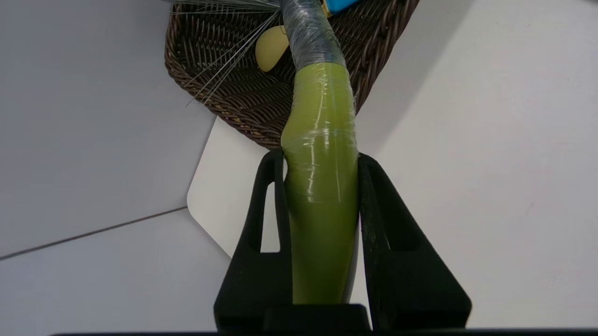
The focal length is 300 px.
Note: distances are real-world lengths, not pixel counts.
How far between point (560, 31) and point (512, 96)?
0.171 feet

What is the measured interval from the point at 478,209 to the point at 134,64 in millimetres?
346

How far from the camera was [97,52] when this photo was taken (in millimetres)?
260

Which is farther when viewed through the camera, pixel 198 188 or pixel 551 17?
pixel 198 188

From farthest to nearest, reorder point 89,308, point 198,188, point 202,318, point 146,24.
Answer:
point 198,188 > point 202,318 > point 89,308 > point 146,24

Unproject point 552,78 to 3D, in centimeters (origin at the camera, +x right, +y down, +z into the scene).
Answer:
(19.2, -6.9, 22.5)

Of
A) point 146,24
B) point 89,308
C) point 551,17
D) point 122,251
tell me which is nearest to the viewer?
point 551,17

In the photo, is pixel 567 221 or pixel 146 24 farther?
pixel 146 24

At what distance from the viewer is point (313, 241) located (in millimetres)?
110

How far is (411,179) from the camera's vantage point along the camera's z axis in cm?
29.1

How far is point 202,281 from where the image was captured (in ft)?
1.257

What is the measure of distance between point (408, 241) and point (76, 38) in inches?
11.58

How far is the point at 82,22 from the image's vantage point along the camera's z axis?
0.240 metres

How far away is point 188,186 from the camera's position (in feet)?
1.525

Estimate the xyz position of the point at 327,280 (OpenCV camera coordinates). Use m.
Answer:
(0.011, 0.042, 0.114)

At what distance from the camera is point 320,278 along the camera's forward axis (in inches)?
4.45

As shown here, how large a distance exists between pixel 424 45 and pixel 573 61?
0.351ft

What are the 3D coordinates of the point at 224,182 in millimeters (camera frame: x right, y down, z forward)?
(-106, 17, 430)

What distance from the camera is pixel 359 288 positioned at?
336 millimetres

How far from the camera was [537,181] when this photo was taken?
0.237 metres

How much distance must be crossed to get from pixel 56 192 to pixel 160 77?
0.160 meters

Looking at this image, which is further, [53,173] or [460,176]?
[53,173]

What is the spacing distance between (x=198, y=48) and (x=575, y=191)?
13.74 inches
